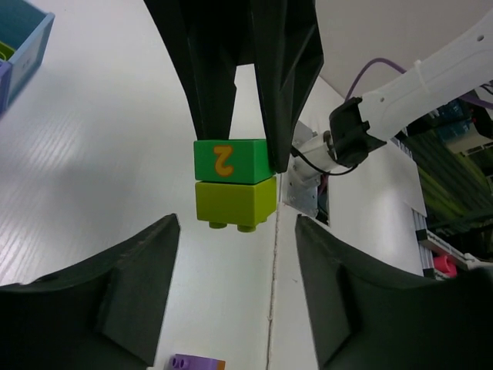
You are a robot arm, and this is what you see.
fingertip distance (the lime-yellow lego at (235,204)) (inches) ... 0.4
